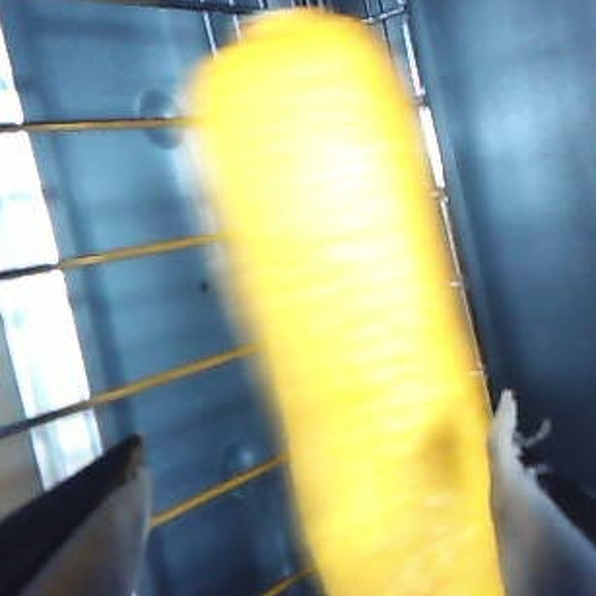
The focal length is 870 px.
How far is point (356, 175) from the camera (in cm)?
16.6
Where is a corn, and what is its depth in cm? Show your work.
Position in the image: (360, 412)
Opposite edges: (270, 407), (477, 352)
Size in the image = sqrt((477 - 270)**2 + (407 - 352)**2) = 214 px
True size ~ 4.1 cm
Depth = focal length * true size / size in the image = 870 * 4.1 / 214 = 16.7 cm
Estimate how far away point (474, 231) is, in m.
0.32
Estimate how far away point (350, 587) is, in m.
0.15
